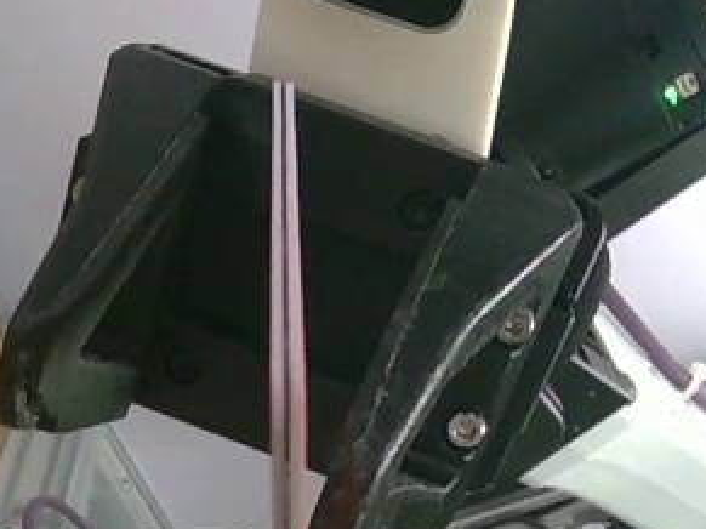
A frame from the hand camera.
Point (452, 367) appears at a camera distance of 12.9 cm.
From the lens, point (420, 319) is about 13.2 cm away.
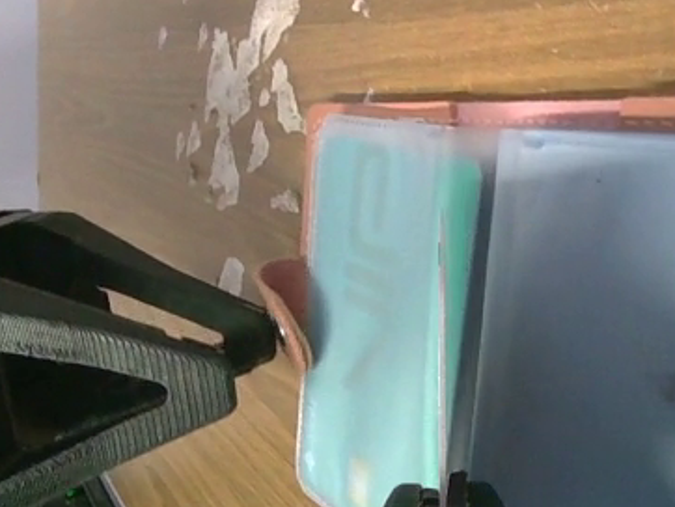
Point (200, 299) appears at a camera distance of 20.7 cm.
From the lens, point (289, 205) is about 21.5 cm away.
